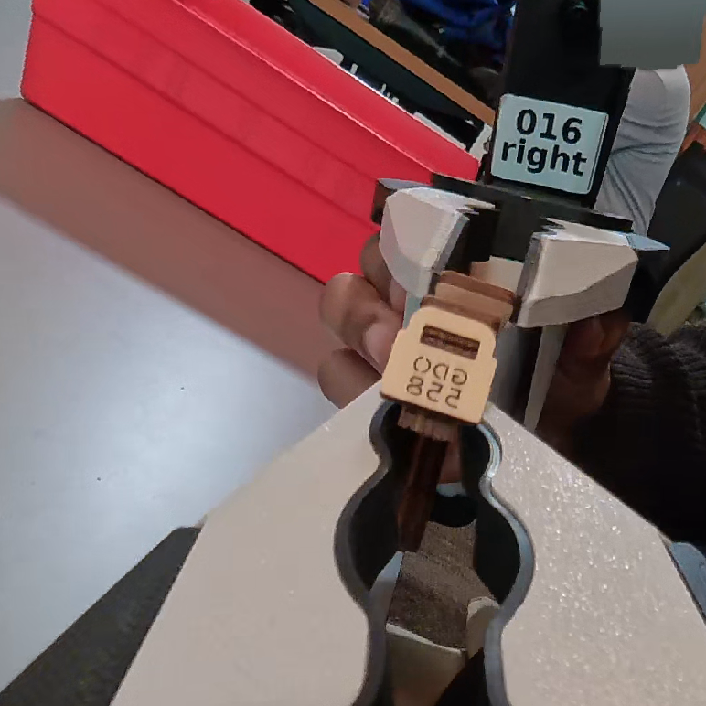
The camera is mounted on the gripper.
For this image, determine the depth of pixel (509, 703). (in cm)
6.7 cm
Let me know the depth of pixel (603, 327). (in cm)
22.0 cm
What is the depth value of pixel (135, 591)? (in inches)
3.4 in
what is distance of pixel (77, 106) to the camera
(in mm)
515 mm
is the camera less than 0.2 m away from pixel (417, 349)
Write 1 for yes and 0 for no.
1
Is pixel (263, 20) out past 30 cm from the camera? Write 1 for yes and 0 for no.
1
